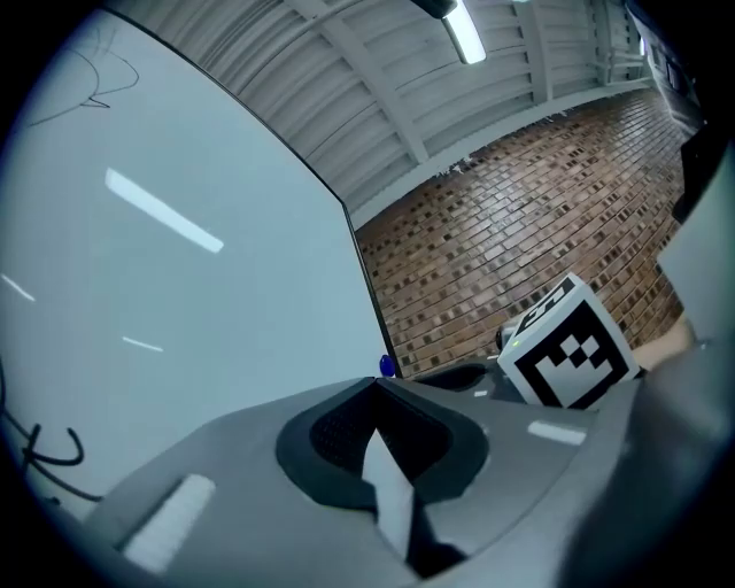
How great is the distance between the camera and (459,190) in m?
0.98

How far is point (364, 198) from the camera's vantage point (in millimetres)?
1611

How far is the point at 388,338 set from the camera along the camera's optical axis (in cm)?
27.0

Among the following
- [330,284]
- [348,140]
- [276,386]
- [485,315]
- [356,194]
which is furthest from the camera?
[356,194]

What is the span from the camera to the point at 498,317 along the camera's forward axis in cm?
71.0

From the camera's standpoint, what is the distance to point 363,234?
4.406 feet

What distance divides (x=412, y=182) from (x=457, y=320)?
1111 millimetres

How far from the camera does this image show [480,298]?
0.78 m

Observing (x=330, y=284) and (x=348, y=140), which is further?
(x=348, y=140)

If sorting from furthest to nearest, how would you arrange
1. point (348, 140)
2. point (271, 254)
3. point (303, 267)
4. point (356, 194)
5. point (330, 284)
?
point (356, 194)
point (348, 140)
point (330, 284)
point (303, 267)
point (271, 254)

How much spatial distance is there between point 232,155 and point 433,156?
5.251 feet

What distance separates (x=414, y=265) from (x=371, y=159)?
1078 millimetres

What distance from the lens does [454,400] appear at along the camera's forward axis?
0.07 m

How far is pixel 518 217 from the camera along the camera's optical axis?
74.2cm

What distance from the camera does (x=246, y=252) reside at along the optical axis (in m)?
0.11

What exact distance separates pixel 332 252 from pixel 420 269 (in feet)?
2.74

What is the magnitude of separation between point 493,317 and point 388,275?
0.65m

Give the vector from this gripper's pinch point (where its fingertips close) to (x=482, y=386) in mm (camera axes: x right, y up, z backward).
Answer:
(79, -19, -1)

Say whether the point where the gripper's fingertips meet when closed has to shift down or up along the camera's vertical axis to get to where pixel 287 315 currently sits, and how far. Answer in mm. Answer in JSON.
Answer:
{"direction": "up", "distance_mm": 37}

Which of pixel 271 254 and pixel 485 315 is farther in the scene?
pixel 485 315

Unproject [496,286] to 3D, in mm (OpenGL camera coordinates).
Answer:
(624, 35, -748)

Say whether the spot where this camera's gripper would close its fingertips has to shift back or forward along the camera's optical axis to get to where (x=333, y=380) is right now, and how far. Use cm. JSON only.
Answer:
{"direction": "forward", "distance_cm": 2.8}

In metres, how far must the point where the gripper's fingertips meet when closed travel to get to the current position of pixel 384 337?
0.15

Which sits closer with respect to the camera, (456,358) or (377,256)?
(456,358)

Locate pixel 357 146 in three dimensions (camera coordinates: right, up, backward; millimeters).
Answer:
(-105, 1220, -1181)

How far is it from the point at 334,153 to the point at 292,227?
1.49 m

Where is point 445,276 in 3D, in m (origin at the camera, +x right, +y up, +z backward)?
(0.410, 0.096, -0.908)
